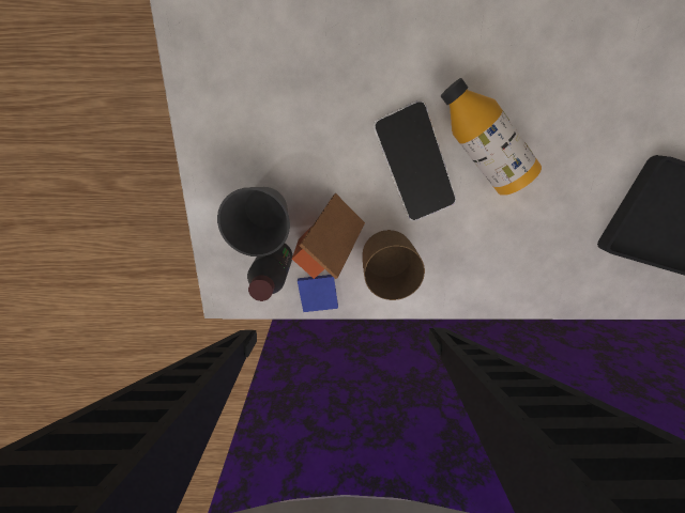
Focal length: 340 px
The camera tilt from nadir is 22°.
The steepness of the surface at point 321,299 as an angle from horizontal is 0°.
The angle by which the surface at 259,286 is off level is 1°.
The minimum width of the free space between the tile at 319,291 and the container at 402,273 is 2.0 inches.
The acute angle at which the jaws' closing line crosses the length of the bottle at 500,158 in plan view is 47°.
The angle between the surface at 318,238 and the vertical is 27°.
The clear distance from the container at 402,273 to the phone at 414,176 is 1.0 inches.
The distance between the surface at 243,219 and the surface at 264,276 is 4.3 inches.
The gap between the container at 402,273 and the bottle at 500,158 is 5.2 inches.
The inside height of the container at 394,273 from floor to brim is 2.7 inches.
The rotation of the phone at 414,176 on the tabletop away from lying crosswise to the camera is 66°.
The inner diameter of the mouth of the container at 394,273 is 3.1 inches.
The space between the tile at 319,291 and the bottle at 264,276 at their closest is 1.0 inches.
